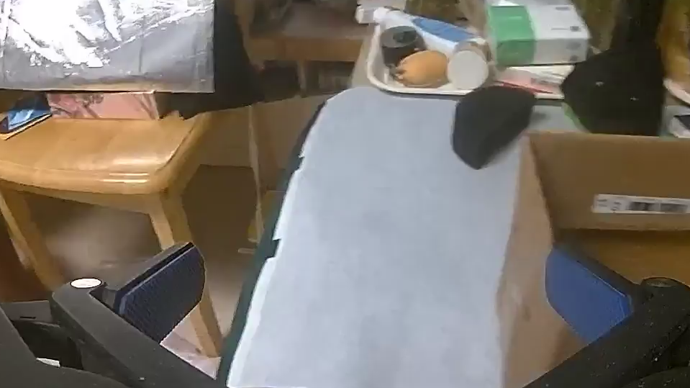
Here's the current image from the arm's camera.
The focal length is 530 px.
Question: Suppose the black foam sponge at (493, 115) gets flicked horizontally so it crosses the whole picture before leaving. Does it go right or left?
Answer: Left.

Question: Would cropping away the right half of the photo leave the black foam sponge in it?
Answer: No.

